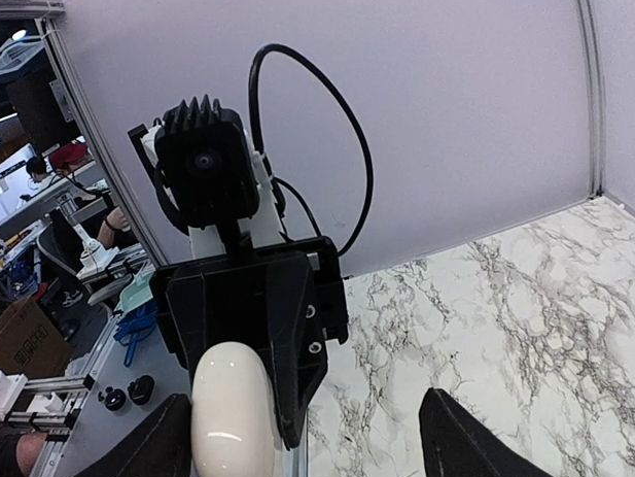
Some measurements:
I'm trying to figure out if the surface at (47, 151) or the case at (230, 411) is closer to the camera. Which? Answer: the case at (230, 411)
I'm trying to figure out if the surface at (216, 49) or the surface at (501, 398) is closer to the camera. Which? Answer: the surface at (501, 398)
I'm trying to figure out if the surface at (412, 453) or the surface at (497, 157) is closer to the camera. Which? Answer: the surface at (412, 453)
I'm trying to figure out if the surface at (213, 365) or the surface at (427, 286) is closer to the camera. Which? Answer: the surface at (213, 365)
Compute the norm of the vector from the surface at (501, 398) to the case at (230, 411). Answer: 41.2 centimetres
